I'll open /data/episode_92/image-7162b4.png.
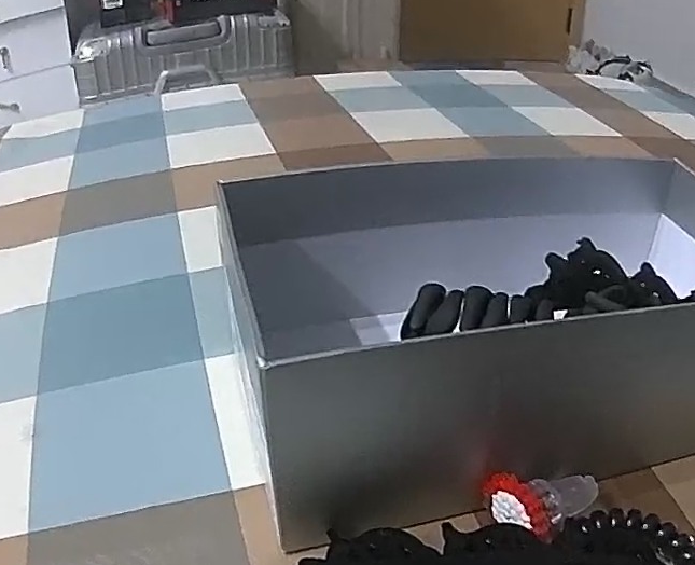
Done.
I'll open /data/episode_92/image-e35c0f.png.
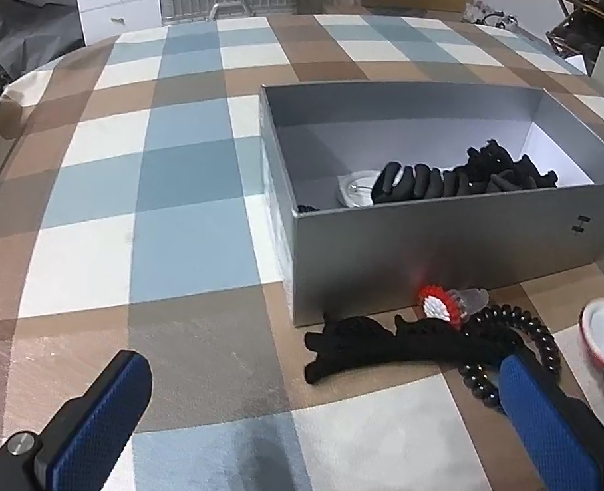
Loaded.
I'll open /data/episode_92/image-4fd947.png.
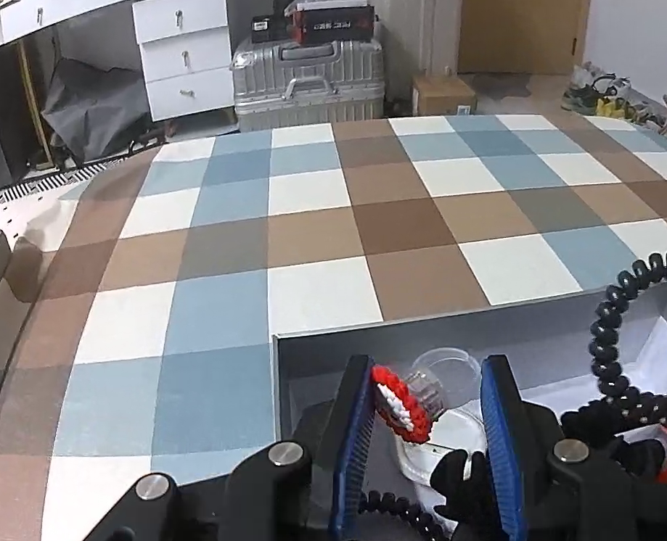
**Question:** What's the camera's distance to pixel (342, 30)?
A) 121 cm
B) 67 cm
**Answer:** A

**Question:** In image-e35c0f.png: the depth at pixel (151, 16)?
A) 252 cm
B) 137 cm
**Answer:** B

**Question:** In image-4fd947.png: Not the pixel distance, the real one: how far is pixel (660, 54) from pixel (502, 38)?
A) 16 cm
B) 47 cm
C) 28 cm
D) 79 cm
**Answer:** D

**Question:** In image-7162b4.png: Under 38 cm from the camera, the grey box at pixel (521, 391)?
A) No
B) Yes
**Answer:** B

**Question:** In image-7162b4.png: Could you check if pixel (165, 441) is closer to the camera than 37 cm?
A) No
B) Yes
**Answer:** B

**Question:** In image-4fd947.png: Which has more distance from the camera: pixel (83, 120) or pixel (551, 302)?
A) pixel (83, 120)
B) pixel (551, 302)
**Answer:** A

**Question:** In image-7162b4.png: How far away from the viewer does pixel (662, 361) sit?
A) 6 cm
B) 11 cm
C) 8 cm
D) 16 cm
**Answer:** D

